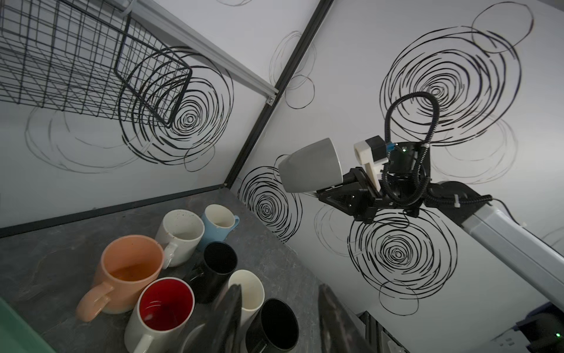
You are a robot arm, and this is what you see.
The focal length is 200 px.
Query: pixel (504, 301) further from lens than pixel (199, 271)
Return a boolean.
Result: true
Query: What's the distance from my viewpoint to pixel (468, 226)?
Result: about 33.5 cm
Query: Estimate depth: pixel (428, 52).
Result: about 58.2 cm
Query: Next, the distance between pixel (364, 299) and pixel (59, 122).
Result: about 93.5 cm
Query: What's the range from the camera to pixel (285, 131)?
Result: about 78.7 cm
